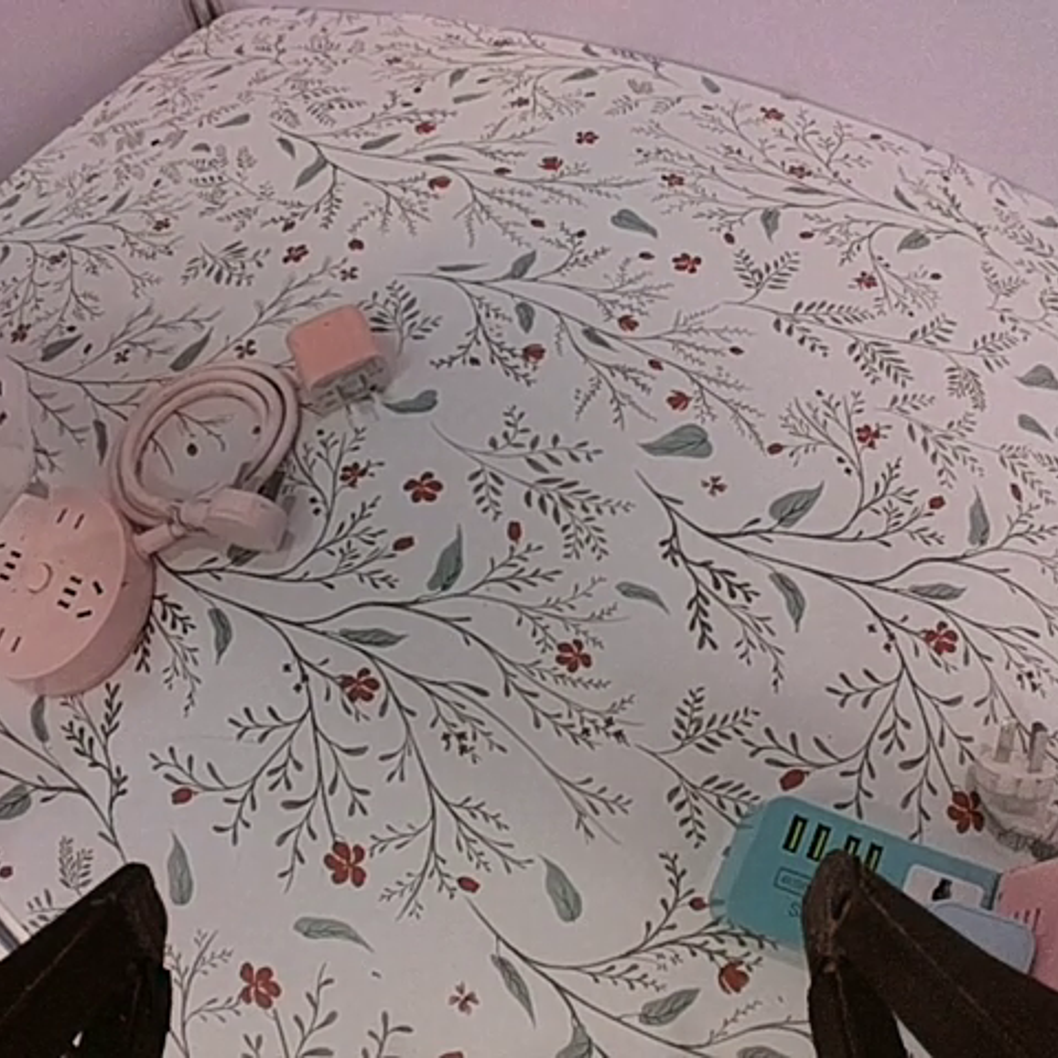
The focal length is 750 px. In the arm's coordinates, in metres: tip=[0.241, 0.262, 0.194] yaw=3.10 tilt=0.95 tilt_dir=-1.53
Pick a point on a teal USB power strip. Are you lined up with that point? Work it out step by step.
Teal USB power strip: at (770, 867)
Spot straight below the gripper: (542, 909)
Error right in the picture ≈ 0.080 m
Error up in the picture ≈ 0.006 m
Picture right, in the arm's axes = (cos(yaw), sin(yaw)) = (cos(3.10), sin(3.10)) = (-0.999, 0.042)
Picture up, in the arm's axes = (-sin(yaw), cos(yaw)) = (-0.042, -0.999)
Move = error right * picture right + error up * picture up = 0.080 * (-0.999, 0.042) + 0.006 * (-0.042, -0.999) = (-0.080, -0.003) m
Target = tip + move = (0.241, 0.262) + (-0.080, -0.003) = (0.161, 0.259) m
Distance to move = sqrt((-0.080)^2 + (-0.003)^2) = 0.080 m
Lined up (within 0.02 m)? 0.080 >= 0.02, so no
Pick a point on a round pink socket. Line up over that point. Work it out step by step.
Round pink socket: at (56, 583)
Spot straight below the gripper: (542, 909)
Error right in the picture ≈ -0.214 m
Error up in the picture ≈ 0.133 m
Picture right, in the arm's axes = (cos(yaw), sin(yaw)) = (cos(3.10), sin(3.10)) = (-0.999, 0.042)
Picture up, in the arm's axes = (-sin(yaw), cos(yaw)) = (-0.042, -0.999)
Move = error right * picture right + error up * picture up = -0.214 * (-0.999, 0.042) + 0.133 * (-0.042, -0.999) = (0.208, -0.142) m
Target = tip + move = (0.241, 0.262) + (0.208, -0.142) = (0.449, 0.120) m
Distance to move = sqrt(0.208^2 + (-0.142)^2) = 0.252 m
Lined up already (within 0.02 m)? 0.252 >= 0.02, so no
